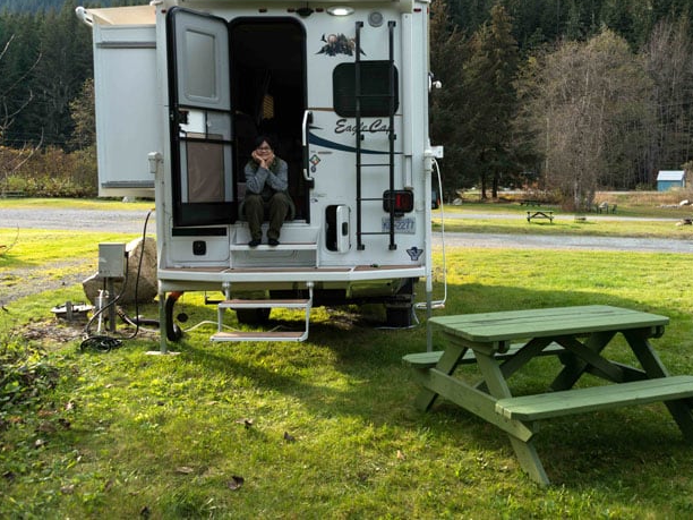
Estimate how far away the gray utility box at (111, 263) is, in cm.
619.9
